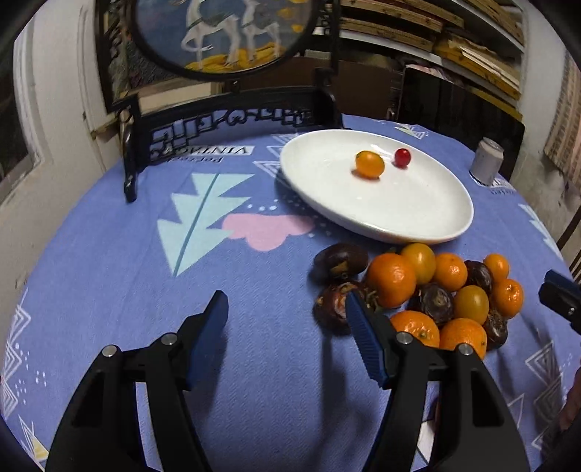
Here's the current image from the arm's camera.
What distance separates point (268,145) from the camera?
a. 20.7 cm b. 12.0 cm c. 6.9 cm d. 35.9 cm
d. 35.9 cm
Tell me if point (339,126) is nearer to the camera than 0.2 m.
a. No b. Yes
a. No
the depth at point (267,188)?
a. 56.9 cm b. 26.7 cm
b. 26.7 cm
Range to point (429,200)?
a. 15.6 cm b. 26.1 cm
b. 26.1 cm
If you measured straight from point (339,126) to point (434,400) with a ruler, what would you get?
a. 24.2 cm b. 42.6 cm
b. 42.6 cm
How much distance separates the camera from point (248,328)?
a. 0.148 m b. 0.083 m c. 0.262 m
a. 0.148 m
